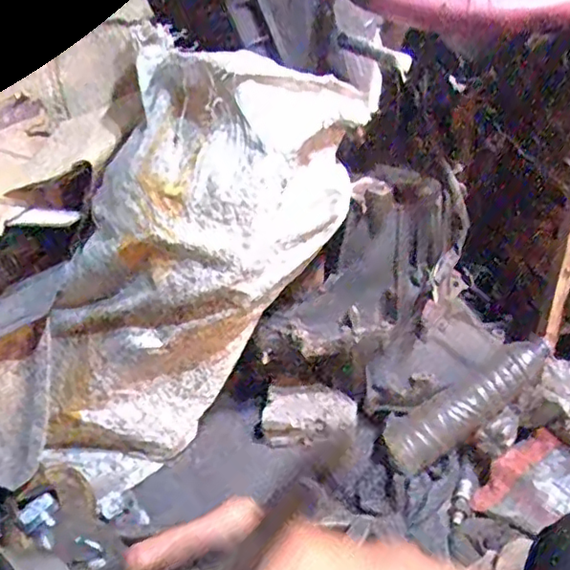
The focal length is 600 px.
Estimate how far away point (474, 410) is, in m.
0.966
